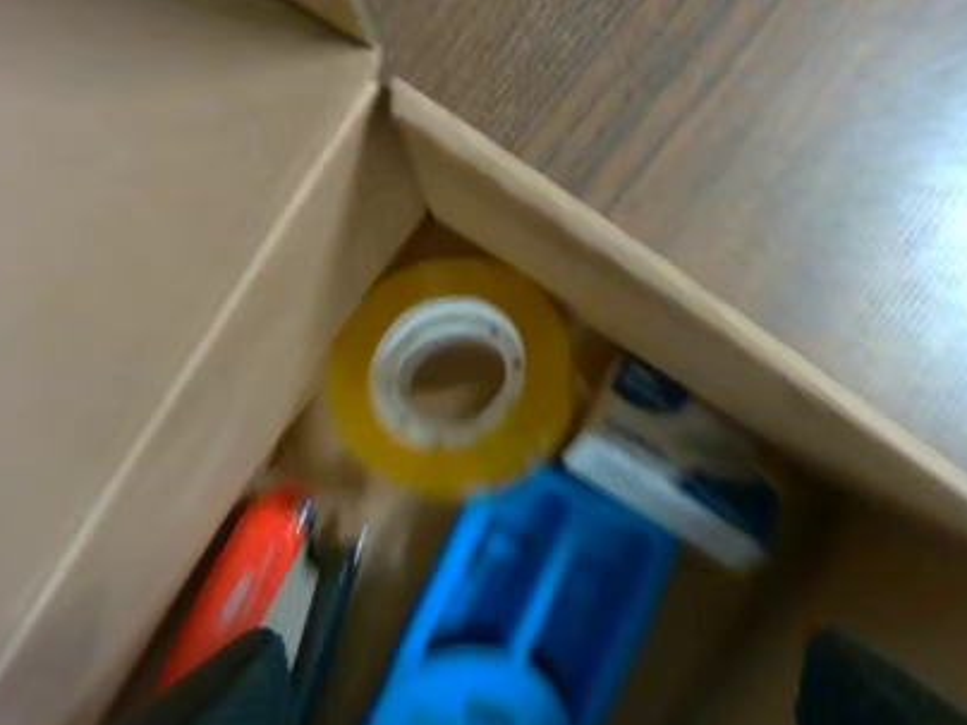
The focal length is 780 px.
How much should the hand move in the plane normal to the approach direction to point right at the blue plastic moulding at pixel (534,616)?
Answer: Shift 0.4 centimeters to the left and 6.0 centimeters down.
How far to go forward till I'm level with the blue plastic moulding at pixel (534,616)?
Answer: 7.6 centimeters or so.
